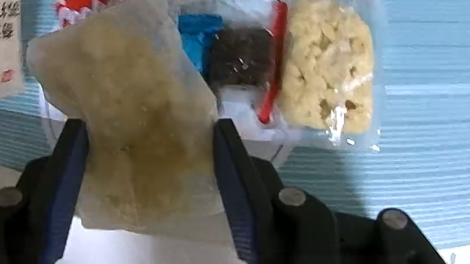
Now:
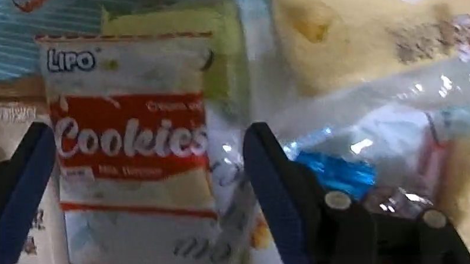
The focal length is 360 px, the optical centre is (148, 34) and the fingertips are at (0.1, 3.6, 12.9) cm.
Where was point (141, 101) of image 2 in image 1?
out of view
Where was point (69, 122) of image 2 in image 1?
[66, 9]
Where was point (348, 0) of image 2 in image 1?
out of view
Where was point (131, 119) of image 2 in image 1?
[94, 0]
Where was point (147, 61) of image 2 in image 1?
out of view
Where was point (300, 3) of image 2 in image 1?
out of view
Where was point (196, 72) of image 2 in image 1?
out of view
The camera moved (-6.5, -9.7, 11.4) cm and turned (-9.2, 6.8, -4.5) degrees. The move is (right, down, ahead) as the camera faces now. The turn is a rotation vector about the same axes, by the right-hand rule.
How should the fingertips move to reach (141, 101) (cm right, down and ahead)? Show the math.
Match in image 1: out of view, so can't triangulate
Depth by eye ≈ 12.8 cm
Right of the camera = (x - centre x) · depth / focal length = (141 - 148) · 12.8 / 360 = -0.2 cm
Down from the camera = (y - centre y) · depth / focal length = (101 - 34) · 12.8 / 360 = 2.4 cm
From the fingertips = (right, down, depth) - fingertips = (-0.2, 2.4, 12.8) - (0.1, 3.6, 12.9) = (-0.3, -1.2, -0.1) cm
Between the fingers? maybe
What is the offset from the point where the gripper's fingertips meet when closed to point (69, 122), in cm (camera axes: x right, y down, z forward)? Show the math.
Match in image 1: (66, 9)
Lens distortion: small
Corrected for the turn = (66, 9) rotated by (9.2, -6.8, 4.5) degrees = (21, -61)
Disparity in y = -61 - 122 = -183 px
Pixels from centre = -61 - 34 = -95 px
Depth = (focal length · move down - pixels from centre · move ahead) / disparity = (360 · (-9.7) - (-95) · 11.4) / (-183) = (-3492 - (-1083)) / (-183) = -2409 / (-183) = 13.2 cm
Right of the camera ≈ -3.0 cm
Down from the camera ≈ 3.4 cm
From the fingertips = (right, down, depth) - fingertips = (-3.0, 3.4, 13.2) - (0.1, 3.6, 12.9) = (-3.1, -0.2, 0.3) cm
Between the fingers? maybe
